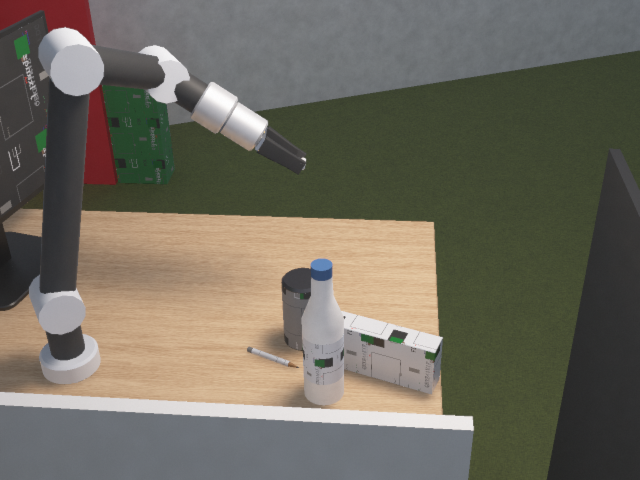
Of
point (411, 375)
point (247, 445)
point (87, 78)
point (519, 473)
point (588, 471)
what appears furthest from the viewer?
point (519, 473)

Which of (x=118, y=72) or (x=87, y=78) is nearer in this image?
(x=87, y=78)

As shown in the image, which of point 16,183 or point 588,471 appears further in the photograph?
point 588,471

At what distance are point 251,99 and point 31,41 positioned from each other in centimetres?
278.3

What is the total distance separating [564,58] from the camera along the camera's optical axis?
478.4cm

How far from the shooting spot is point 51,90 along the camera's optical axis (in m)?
1.08

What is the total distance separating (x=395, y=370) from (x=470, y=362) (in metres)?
1.44

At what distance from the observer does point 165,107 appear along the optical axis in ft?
11.71

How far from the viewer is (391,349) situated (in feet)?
4.03

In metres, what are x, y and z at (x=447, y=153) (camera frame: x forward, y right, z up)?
(3.849, 0.591, 0.401)

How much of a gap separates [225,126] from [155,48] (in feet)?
0.53

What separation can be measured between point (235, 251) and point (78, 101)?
55.7cm

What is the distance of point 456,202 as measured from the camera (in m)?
3.47

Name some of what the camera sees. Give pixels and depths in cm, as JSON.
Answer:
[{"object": "bottle", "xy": [323, 339], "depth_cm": 115.7}, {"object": "box", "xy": [392, 353], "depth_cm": 123.0}]

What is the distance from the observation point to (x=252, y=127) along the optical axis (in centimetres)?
128.1

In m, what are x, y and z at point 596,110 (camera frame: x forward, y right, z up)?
(4.224, 1.407, 0.659)

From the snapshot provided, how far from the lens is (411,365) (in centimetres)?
122.6

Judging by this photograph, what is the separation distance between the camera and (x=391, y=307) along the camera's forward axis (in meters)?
1.42
